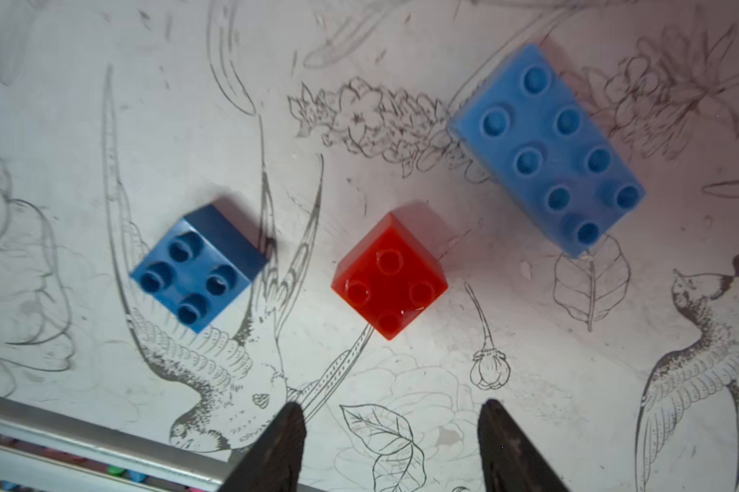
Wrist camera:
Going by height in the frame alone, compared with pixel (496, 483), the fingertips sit higher.
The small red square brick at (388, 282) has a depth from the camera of 0.118 m.
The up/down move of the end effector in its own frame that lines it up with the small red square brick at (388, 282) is 0.021 m up.
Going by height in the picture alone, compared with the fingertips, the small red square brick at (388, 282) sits higher.
